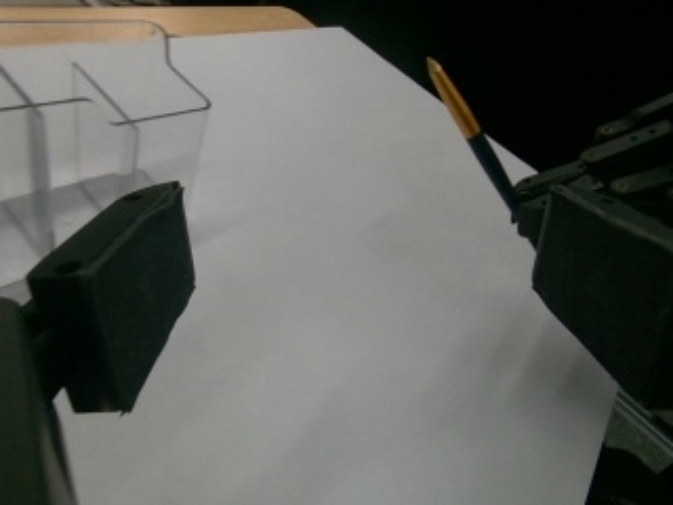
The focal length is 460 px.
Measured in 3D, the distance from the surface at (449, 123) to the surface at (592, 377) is 33.7 centimeters.
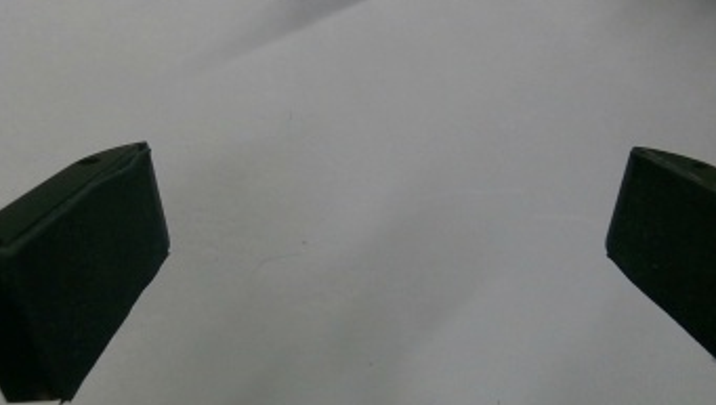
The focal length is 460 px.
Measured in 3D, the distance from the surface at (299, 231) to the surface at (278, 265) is 1.7 centimeters.
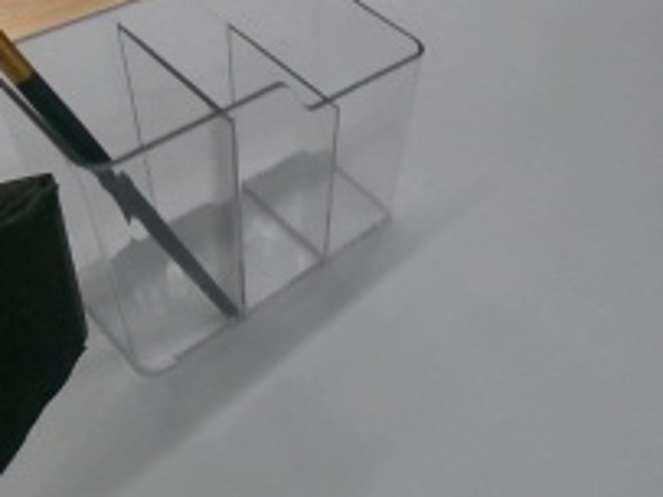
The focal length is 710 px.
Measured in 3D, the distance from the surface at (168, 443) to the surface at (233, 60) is 13.7 centimeters.
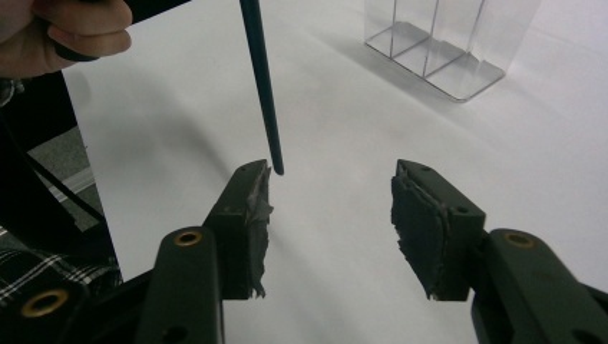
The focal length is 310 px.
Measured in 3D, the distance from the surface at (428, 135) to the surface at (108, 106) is 31.5 centimeters.
